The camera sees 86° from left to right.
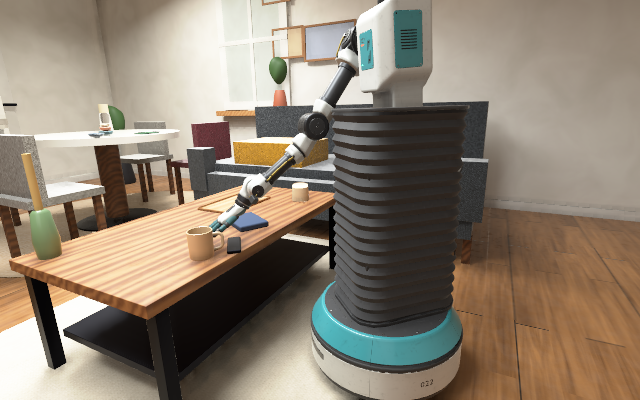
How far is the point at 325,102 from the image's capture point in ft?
3.94

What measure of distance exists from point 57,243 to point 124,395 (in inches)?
22.61

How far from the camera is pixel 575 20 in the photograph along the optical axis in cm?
272.4

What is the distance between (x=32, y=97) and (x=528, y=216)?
588.5 centimetres

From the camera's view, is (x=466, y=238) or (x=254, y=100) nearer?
(x=466, y=238)

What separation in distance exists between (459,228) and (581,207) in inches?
67.23

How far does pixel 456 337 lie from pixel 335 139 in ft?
2.57

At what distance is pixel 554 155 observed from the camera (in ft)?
9.84

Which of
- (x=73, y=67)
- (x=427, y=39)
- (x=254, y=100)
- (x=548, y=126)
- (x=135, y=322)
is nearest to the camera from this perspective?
(x=427, y=39)

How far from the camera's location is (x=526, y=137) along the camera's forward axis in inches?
120.43

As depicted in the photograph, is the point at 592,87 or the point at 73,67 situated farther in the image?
the point at 73,67

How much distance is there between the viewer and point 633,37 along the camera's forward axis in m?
2.60

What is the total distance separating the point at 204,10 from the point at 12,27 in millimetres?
2329

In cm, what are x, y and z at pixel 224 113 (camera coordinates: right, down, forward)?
(-119.1, -107.9, 430.9)

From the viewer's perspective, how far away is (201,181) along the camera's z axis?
2875mm

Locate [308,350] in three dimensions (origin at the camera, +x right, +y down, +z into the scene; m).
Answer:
(-0.046, 0.606, 1.390)

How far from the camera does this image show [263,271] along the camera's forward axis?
5.747ft

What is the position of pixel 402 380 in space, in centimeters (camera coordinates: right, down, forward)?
(25.6, 56.1, 107.3)

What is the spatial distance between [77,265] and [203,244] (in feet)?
1.38

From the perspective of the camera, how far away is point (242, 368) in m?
1.30

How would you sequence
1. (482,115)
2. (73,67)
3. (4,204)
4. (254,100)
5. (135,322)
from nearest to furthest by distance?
1. (135,322)
2. (4,204)
3. (482,115)
4. (254,100)
5. (73,67)

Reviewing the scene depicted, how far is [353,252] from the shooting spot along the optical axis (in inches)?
44.85

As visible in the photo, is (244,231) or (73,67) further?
(73,67)
